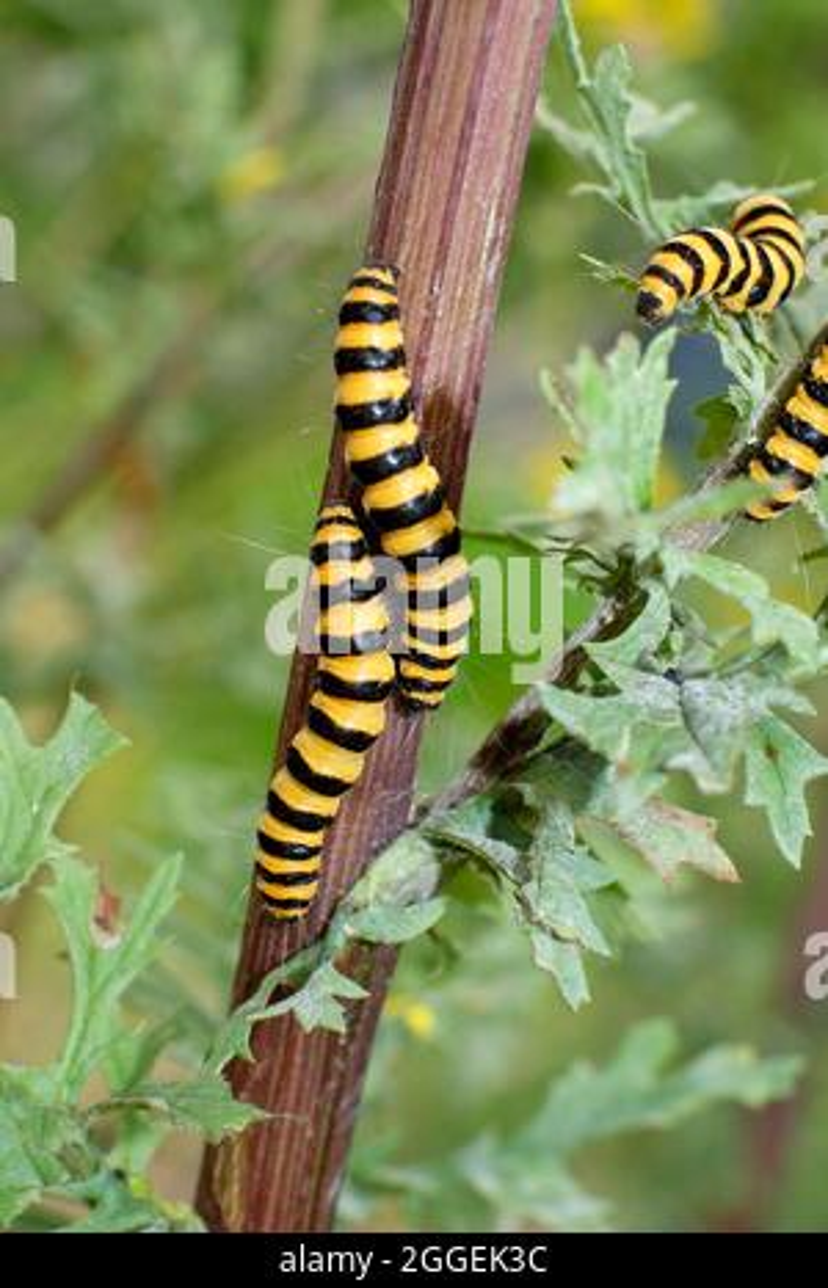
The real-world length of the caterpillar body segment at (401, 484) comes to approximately 2.4 cm.
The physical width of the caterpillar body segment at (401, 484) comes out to 0.4 cm.
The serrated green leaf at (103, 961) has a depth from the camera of 17.3 cm.
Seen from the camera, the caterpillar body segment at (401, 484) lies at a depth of 15.3 cm.
